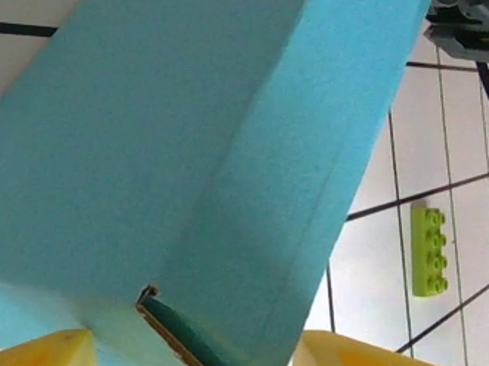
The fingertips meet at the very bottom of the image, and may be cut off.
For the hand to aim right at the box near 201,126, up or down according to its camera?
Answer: up
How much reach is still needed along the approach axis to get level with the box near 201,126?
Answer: 2.5 centimetres
